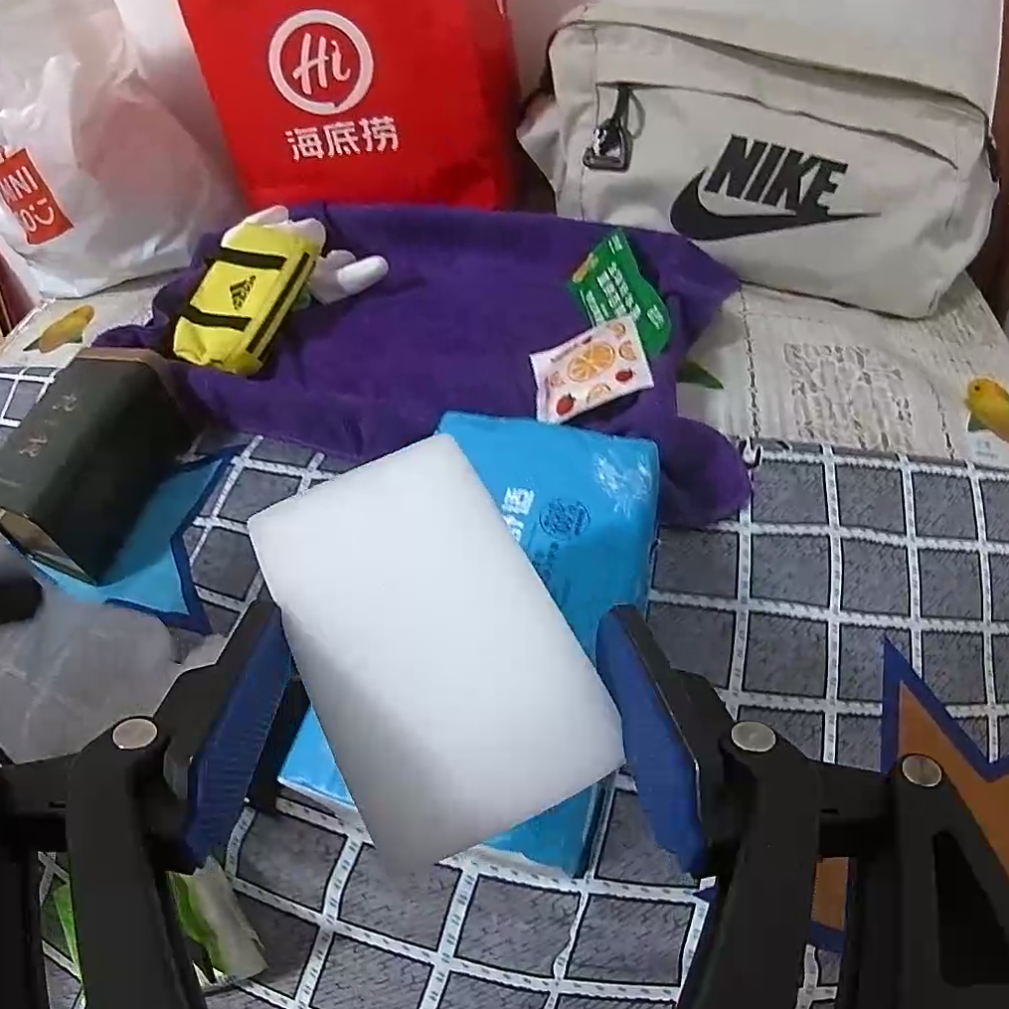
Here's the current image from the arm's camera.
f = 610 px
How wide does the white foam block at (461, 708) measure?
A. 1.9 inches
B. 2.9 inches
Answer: A
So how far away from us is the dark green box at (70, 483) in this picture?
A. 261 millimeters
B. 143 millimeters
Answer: A
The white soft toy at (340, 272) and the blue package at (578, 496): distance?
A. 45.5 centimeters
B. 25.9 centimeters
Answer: B
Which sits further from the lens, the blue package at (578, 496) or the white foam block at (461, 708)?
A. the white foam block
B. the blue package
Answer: B
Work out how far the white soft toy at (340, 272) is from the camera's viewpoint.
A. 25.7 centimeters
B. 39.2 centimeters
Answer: B
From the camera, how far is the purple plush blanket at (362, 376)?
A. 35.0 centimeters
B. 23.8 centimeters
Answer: A
